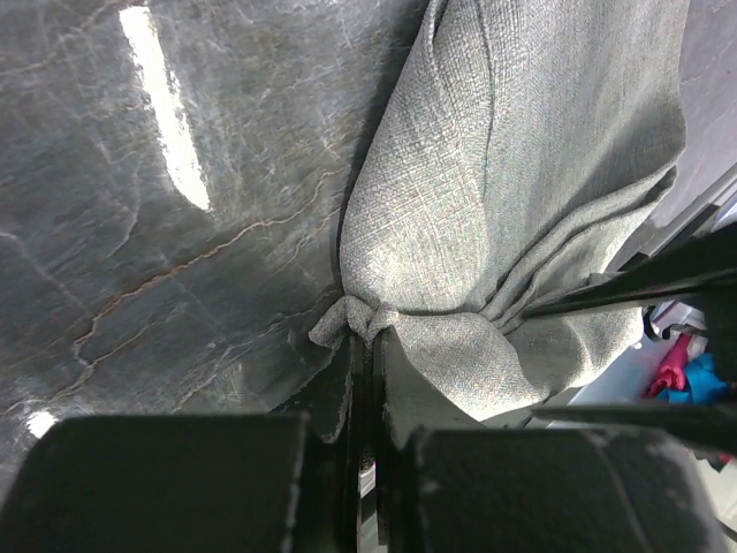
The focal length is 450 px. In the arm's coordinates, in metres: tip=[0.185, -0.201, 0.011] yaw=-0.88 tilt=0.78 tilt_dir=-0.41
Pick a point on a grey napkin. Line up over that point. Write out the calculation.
Grey napkin: at (531, 137)
Where the gripper would land: (355, 324)
Offset right in the picture ≈ 0.090 m
Offset up in the picture ≈ 0.048 m
Picture right, in the arm's axes = (cos(yaw), sin(yaw)) = (cos(-0.88), sin(-0.88)) = (0.637, -0.771)
Picture up, in the arm's axes = (-sin(yaw), cos(yaw)) = (0.771, 0.637)
Move = offset right * picture right + offset up * picture up = 0.090 * (0.637, -0.771) + 0.048 * (0.771, 0.637) = (0.094, -0.039) m
Goal = tip + move = (0.185, -0.201) + (0.094, -0.039) = (0.279, -0.240) m
Distance to move = sqrt(0.094^2 + (-0.039)^2) = 0.102 m
Lined up to begin with (within 0.02 m)? 0.102 >= 0.02, so no
